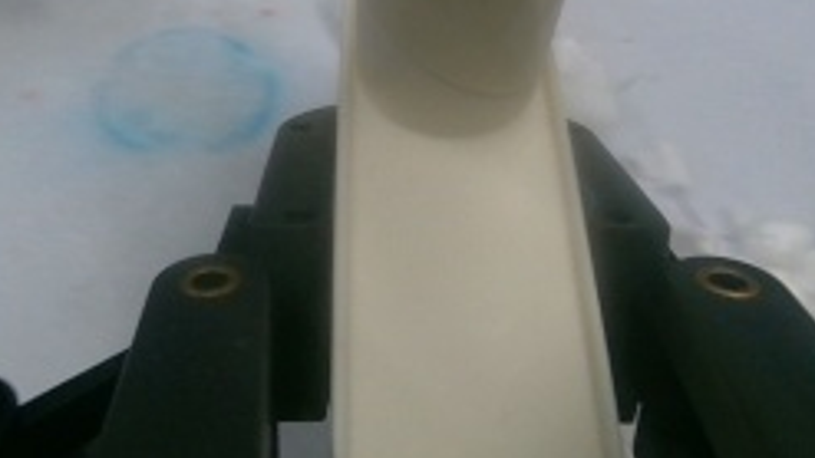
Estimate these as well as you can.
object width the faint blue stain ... 5.0 centimeters
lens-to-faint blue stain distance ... 19.8 centimeters
